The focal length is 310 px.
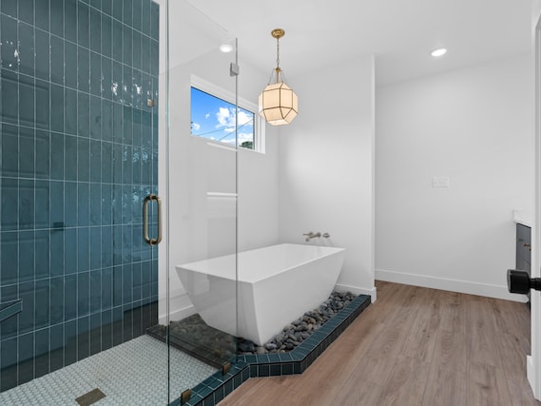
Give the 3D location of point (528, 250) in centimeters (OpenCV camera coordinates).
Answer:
(235, 44, 292)

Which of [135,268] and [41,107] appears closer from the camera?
[41,107]

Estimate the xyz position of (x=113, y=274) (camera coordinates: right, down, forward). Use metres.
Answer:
(-1.09, 0.50, 2.09)

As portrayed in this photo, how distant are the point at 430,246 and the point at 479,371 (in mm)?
2033

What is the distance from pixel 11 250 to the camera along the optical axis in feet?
5.40

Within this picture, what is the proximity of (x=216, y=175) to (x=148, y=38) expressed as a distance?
3.97 ft

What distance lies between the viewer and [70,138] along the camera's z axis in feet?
6.22

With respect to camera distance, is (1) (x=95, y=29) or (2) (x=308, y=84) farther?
(2) (x=308, y=84)

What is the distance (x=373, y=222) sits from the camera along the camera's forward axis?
11.2 feet

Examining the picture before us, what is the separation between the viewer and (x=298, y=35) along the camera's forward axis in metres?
2.97

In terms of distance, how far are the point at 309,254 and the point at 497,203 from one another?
7.12 feet

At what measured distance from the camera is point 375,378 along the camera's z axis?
1.92 meters

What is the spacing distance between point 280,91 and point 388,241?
99.6 inches

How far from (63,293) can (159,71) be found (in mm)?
1606

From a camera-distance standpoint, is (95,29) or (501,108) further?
(501,108)

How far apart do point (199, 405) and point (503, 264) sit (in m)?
3.53

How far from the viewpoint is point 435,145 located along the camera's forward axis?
3.85 metres

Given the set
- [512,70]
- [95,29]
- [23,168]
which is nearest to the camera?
[23,168]

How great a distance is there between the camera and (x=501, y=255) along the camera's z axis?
11.5ft

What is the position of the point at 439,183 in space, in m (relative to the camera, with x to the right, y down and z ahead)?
(2.05, -0.23, 3.83)

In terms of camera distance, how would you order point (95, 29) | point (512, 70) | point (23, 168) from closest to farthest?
point (23, 168) → point (95, 29) → point (512, 70)

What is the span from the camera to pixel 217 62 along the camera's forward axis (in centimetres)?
205

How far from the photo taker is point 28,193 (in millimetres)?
1706
